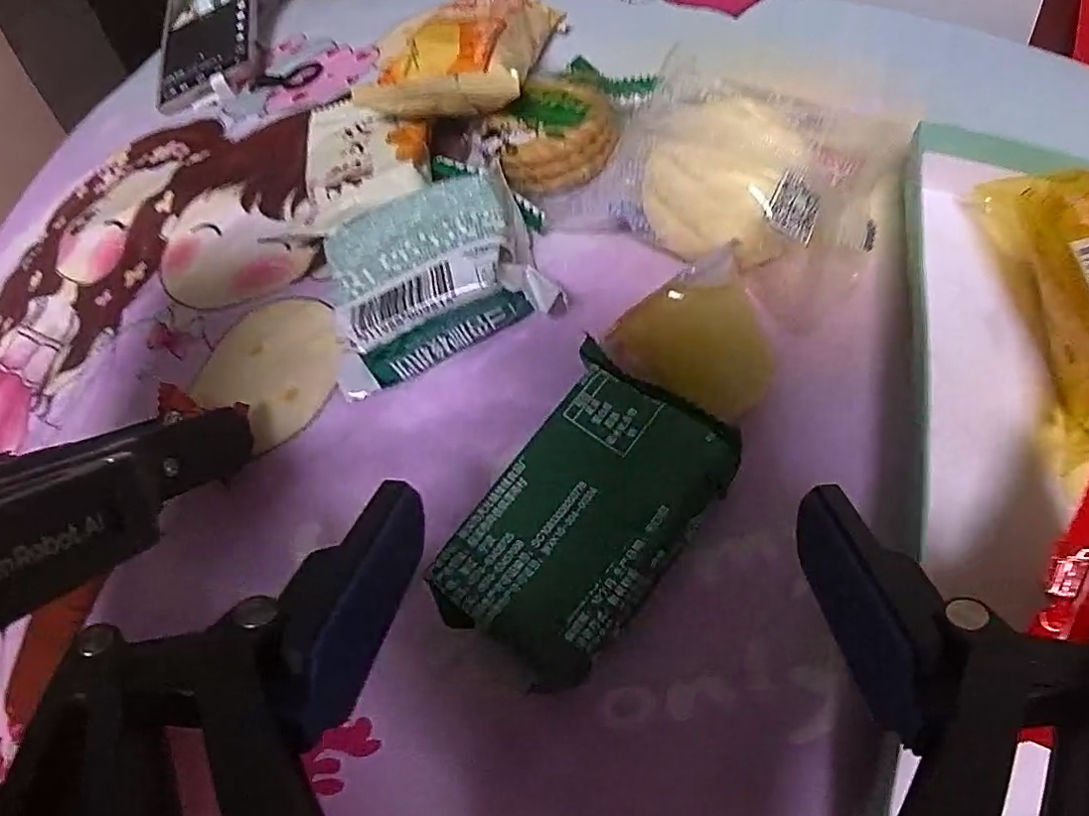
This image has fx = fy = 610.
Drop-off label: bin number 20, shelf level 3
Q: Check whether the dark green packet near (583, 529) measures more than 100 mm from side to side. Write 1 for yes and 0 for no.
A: 0
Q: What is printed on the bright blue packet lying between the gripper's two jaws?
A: The packet between the jaws is dark green, not bright blue, and it has small pale printed text on it.
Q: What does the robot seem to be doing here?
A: It seems to be picking up wrapped snacks from the table, perhaps to put them in the box.
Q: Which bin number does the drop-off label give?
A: The label gives bin number 20.
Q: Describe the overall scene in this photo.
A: A robot gripper with dark jaws is over a purple table surface printed with cartoon figures. Several wrapped snacks are scattered on it, including round cookies in clear wrappers and green, yellow and orange packets. On the right is an open white box with a green edge that holds yellow and red packets.
